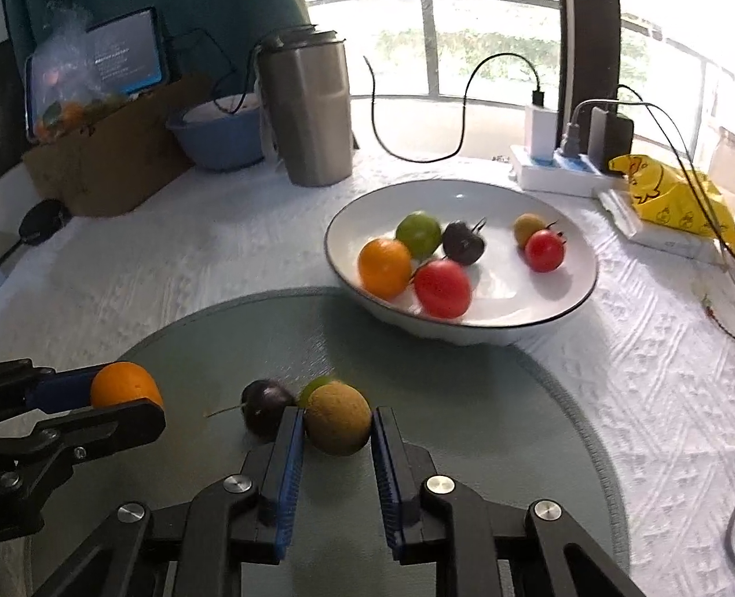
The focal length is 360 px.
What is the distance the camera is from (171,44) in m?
0.404

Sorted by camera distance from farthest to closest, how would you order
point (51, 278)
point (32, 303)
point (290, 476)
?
point (51, 278), point (32, 303), point (290, 476)

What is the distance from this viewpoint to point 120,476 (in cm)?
13.4

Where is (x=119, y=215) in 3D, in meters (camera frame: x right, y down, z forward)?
(-0.313, -0.114, 0.369)

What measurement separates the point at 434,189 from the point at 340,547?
26.1cm

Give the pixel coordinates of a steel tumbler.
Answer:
(310,113)

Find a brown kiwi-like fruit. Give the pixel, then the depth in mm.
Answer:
(340, 418), 108 mm

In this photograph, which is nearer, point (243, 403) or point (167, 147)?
point (243, 403)

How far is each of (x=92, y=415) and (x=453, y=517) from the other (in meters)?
0.122

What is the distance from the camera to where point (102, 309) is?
0.238 m

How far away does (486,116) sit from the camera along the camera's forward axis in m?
1.577

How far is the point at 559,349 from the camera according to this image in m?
0.181

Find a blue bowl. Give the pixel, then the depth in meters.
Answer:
(220, 136), 0.368 meters

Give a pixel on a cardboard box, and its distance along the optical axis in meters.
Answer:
(110, 165), 0.324 meters

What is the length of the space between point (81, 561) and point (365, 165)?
41.5 centimetres

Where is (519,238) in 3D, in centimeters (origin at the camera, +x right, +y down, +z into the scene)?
(10.9, -4.4, 23.8)

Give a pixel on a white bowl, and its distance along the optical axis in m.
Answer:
(463, 200), 0.281 m

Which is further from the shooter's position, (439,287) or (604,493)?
(439,287)

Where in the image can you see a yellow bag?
(672, 200)

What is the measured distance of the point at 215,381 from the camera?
0.181 meters

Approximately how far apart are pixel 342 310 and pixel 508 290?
0.340ft

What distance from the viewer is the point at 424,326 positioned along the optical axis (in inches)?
6.48

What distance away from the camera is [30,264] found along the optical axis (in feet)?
1.050
